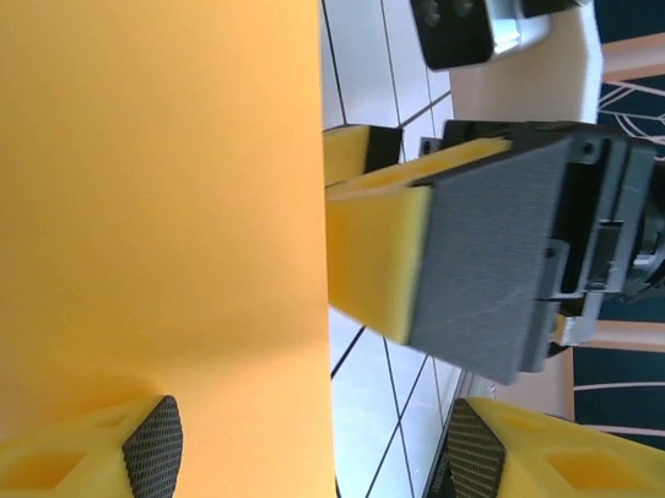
The sheet at x=128, y=190 sits 8.0cm from the camera.
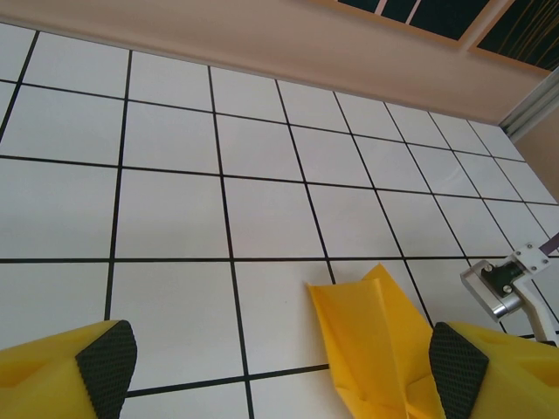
The point at x=312, y=44 sits 52.1cm from the camera.
